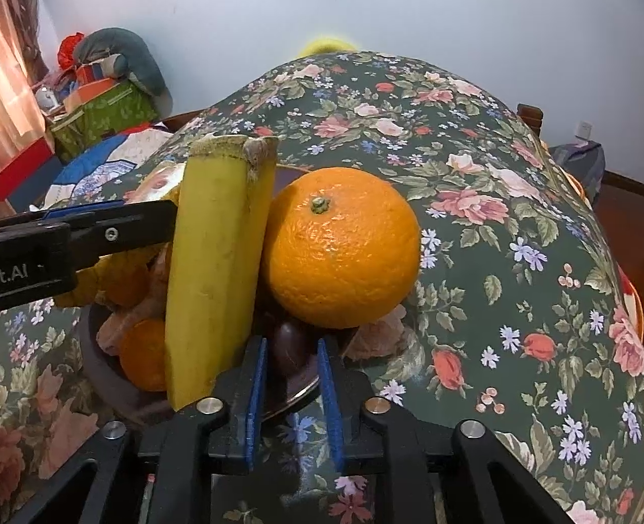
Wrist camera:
Q: What's the distance to the small dark fruit at x=291, y=348 from the camera position?
1. 34 millimeters
2. 78 millimeters
3. 119 millimeters
4. 51 millimeters
A: 3. 119 millimeters
Q: What's the distance to the large orange at x=341, y=246 from the camera position?
1. 34 millimeters
2. 102 millimeters
3. 20 millimeters
4. 59 millimeters
A: 2. 102 millimeters
Q: What's the distance to the spot at x=456, y=129 from the camera position?
1. 609 millimeters
2. 319 millimeters
3. 1163 millimeters
4. 167 millimeters
A: 2. 319 millimeters
Q: What's the distance to the spot at x=93, y=41 from the camera position?
1. 964 millimeters
2. 2548 millimeters
3. 593 millimeters
4. 1567 millimeters
A: 1. 964 millimeters
Q: What's the distance to the spot at x=289, y=466 from the camera position?
1. 57 millimeters
2. 200 millimeters
3. 107 millimeters
A: 3. 107 millimeters
Q: What's the distance to the spot at x=426, y=246 from the camera position?
1. 99 millimeters
2. 30 millimeters
3. 55 millimeters
4. 179 millimeters
A: 4. 179 millimeters
Q: 100 millimeters: is the spot at x=122, y=178 farther than that from the camera?
1. Yes
2. No
A: 1. Yes
